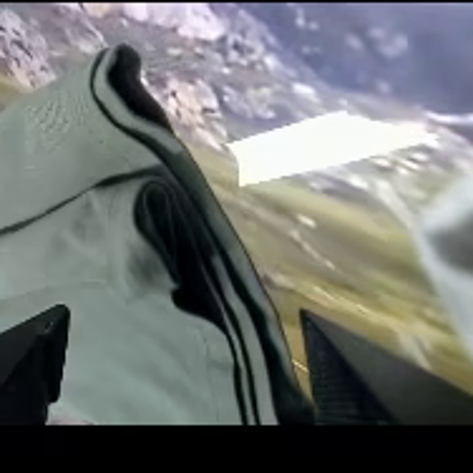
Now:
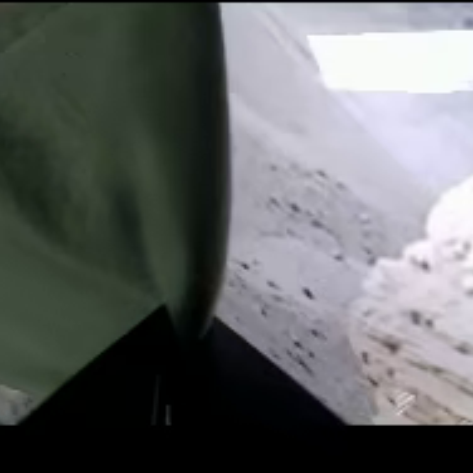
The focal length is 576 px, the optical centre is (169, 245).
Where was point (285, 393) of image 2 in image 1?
on the gripper
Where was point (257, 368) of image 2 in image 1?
on the gripper
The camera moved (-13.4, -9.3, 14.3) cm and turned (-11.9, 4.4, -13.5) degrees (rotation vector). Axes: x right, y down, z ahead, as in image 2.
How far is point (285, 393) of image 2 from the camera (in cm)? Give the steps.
In image 1: it moves with the camera, so can't triangulate
Estimated depth ≈ 13.2 cm
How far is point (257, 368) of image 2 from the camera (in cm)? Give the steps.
In image 1: it moves with the camera, so can't triangulate
Estimated depth ≈ 14.6 cm
